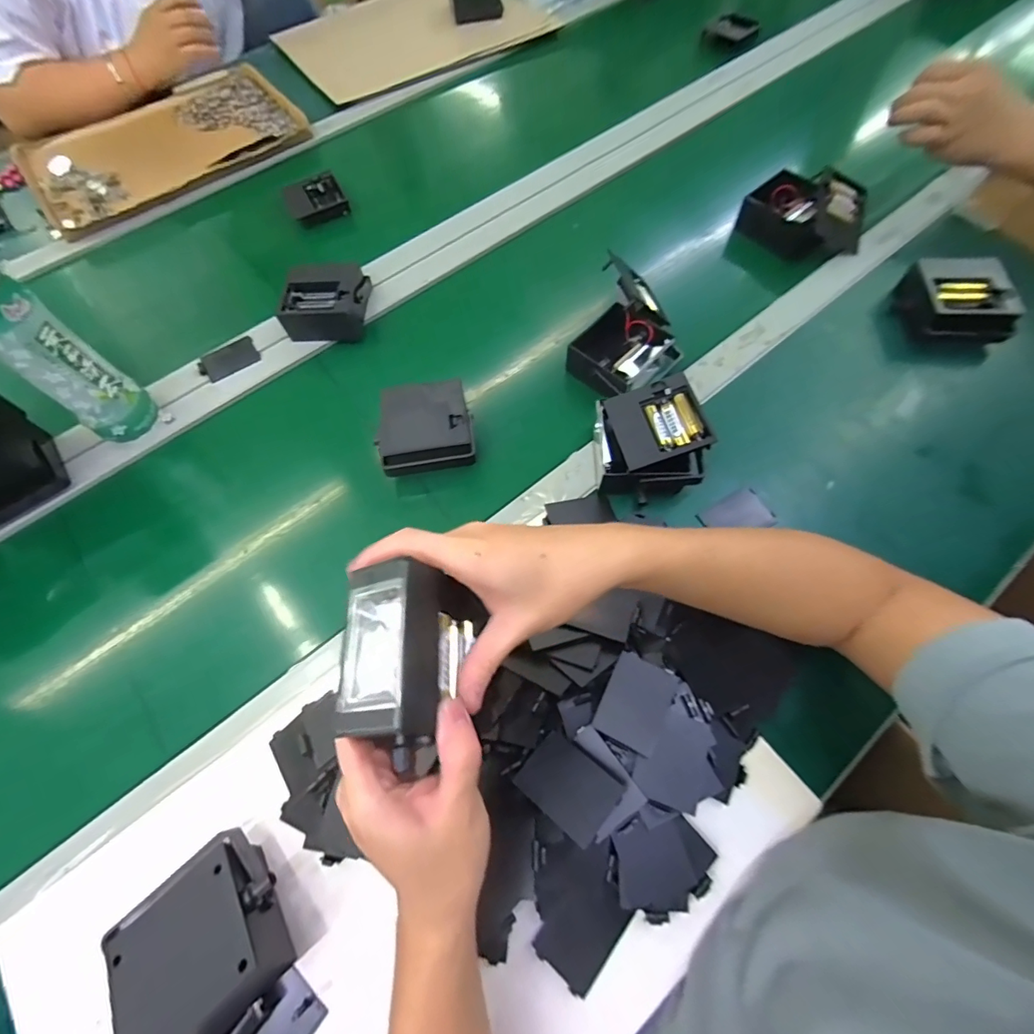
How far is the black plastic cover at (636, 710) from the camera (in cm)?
35.2
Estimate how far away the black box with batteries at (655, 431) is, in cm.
44.2
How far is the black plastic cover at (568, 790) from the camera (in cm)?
32.4
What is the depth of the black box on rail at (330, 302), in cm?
55.9
